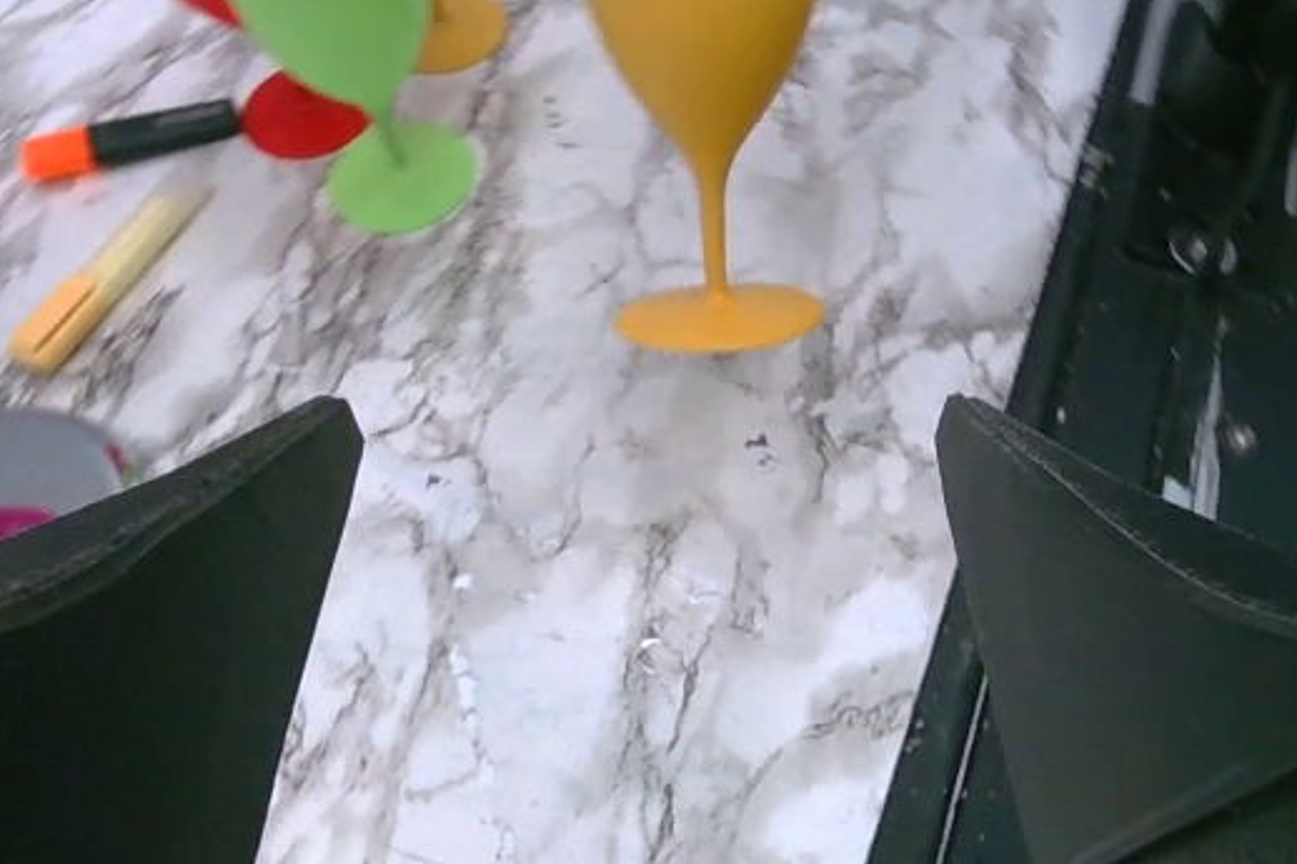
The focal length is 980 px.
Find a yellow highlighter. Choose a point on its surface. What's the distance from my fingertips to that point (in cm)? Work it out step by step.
Where the fingertips would meet: at (647, 420), depth ≈ 14.9 cm
Yellow highlighter: at (51, 334), depth ≈ 43.7 cm
Forward = object depth − fingertip depth = 43.7 − 14.9 = 28.8 cm
Right of the fingertips ≈ -28.2 cm
Down from the fingertips ≈ -0.1 cm
Straight-line distance = √(forward² + right² + down²) = √(28.8² + (-28.2)² + (-0.1)²) = 40.3 cm
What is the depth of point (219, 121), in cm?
51.8
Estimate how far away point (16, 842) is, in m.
0.074
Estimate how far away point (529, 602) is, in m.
0.383
